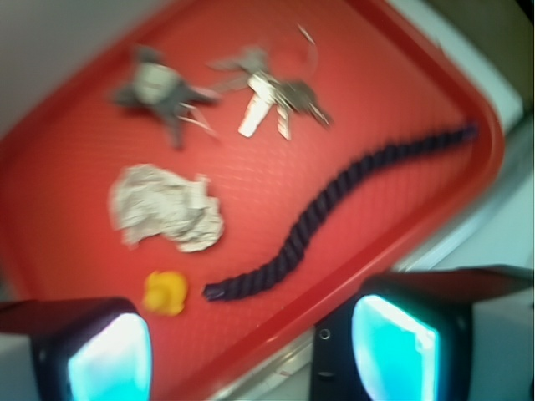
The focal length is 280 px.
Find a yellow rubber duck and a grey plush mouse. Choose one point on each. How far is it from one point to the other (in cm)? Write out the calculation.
Yellow rubber duck: at (165, 287), depth ≈ 22.5 cm
Grey plush mouse: at (156, 88), depth ≈ 23.5 cm
Difference in the image plane ≈ 17.0 cm
Depth difference = 23.5 - 22.5 = 1.0 cm
Straight-line distance = √(difference in the image plane² + depth difference²) = √(17.0² + 1.0²) = 17.0 cm
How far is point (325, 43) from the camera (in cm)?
24.7
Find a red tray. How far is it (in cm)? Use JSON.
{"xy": [387, 87], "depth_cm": 23.6}
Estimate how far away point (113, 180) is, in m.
0.26
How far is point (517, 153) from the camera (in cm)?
21.1
